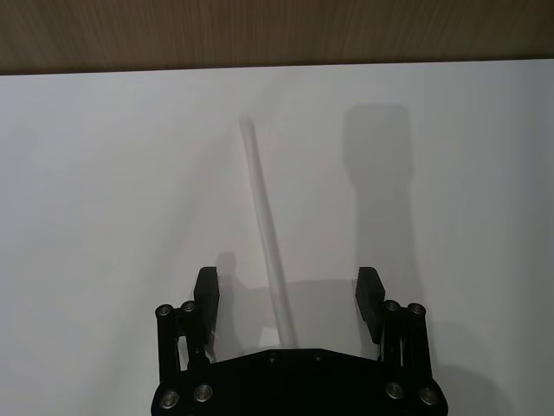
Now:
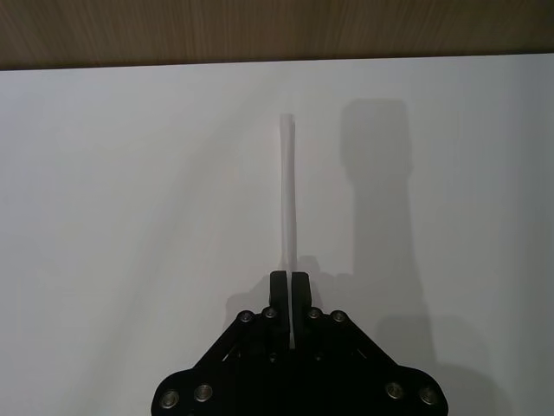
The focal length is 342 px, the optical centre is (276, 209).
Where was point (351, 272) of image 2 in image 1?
[355, 271]
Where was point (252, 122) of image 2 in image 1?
[259, 125]
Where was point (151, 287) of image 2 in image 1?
[162, 284]
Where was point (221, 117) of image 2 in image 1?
[228, 120]
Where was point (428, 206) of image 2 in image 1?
[431, 208]
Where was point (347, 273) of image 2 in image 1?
[352, 272]
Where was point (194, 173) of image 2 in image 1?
[202, 175]
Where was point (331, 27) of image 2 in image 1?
[336, 32]
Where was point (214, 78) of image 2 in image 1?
[221, 82]
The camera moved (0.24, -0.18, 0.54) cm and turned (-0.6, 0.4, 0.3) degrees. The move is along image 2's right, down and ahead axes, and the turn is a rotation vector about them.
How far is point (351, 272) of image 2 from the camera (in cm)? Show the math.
In image 1: (355, 271)
Lens distortion: small
With the camera's turn undone = (355, 271) rotated by (0.6, -0.4, -0.3) degrees = (353, 267)
Disparity in y = 267 − 272 = -5 px, too small to triangulate
Estimated depth ≈ 18.5 cm
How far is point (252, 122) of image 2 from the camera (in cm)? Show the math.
In image 1: (259, 125)
Lens distortion: small
With the camera's turn undone = (259, 125) rotated by (0.6, -0.4, -0.3) degrees = (256, 121)
Disparity in x = 256 − 252 = 4 px, too small to triangulate
Estimated depth ≈ 24.7 cm
